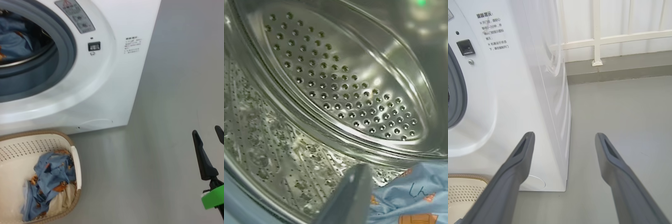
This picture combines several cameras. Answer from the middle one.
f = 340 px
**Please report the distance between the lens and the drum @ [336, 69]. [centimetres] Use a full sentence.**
The drum @ [336, 69] sits 52.0 cm from the camera.

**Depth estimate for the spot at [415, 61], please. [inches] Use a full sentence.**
The z-distance from the camera to the spot at [415, 61] is 18.9 in.

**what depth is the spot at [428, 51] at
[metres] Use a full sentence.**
Looking through the camera, the spot at [428, 51] is about 0.468 m away.

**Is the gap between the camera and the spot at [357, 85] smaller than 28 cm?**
nope

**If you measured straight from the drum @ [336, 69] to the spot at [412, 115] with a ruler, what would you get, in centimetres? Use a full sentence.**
A string stretched from the drum @ [336, 69] to the spot at [412, 115] would measure 13.1 cm.

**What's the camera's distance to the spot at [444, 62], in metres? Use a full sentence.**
The spot at [444, 62] sits 0.469 m from the camera.

